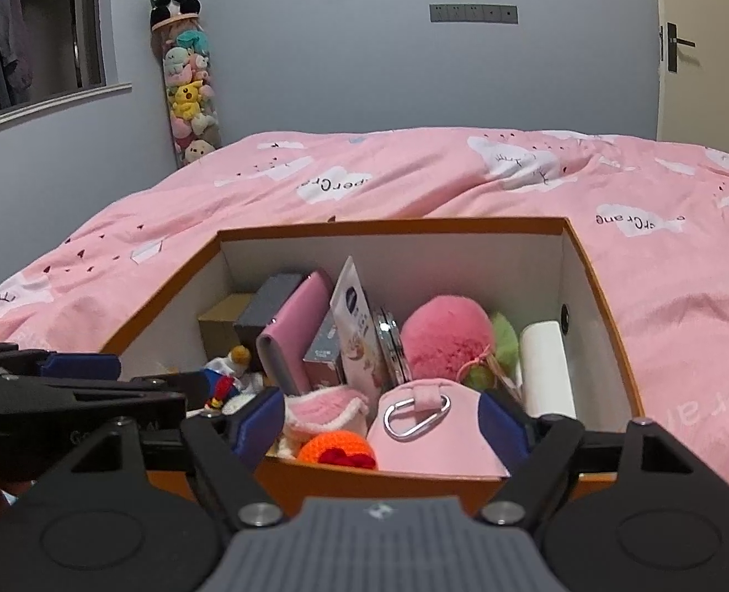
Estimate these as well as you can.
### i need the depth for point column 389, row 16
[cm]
About 169 centimetres.

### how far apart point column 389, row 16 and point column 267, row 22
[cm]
About 64 centimetres.

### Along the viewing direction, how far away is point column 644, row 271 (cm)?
About 31 centimetres.

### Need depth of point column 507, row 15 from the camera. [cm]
About 157 centimetres.

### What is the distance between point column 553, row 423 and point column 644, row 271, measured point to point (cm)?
About 32 centimetres.

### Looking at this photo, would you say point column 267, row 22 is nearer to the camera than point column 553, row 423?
No.

